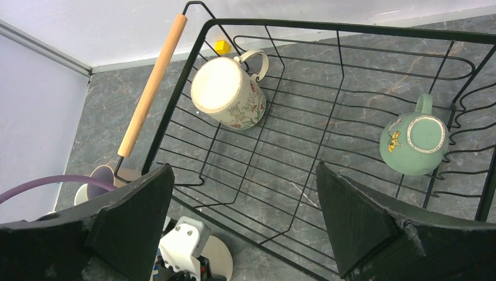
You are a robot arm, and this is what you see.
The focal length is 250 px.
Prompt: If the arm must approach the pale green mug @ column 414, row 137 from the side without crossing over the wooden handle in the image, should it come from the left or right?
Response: Right

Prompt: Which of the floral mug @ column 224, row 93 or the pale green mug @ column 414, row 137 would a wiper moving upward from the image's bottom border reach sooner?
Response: The pale green mug

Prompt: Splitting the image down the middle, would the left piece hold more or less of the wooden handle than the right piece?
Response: More

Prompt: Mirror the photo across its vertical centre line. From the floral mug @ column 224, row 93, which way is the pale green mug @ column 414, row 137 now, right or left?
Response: Left

